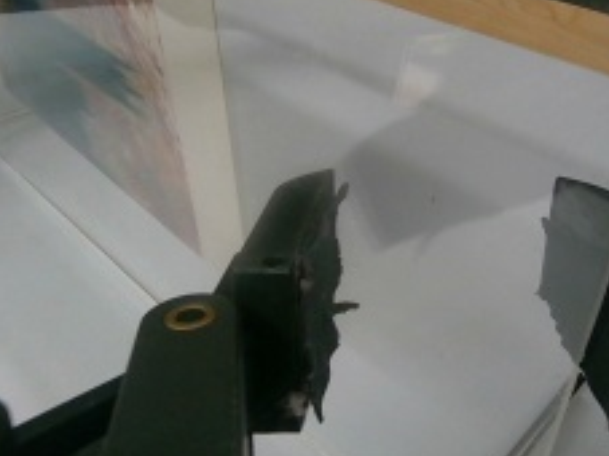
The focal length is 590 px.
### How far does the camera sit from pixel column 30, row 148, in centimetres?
~33.1 centimetres.

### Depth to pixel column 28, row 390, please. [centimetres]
~23.5 centimetres.

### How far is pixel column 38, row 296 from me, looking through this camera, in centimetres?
~26.5 centimetres.

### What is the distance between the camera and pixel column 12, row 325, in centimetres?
~25.8 centimetres.

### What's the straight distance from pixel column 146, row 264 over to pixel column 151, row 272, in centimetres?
~0.6 centimetres.

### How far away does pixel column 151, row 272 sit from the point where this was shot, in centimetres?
~25.9 centimetres.

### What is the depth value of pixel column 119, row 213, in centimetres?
~28.7 centimetres.

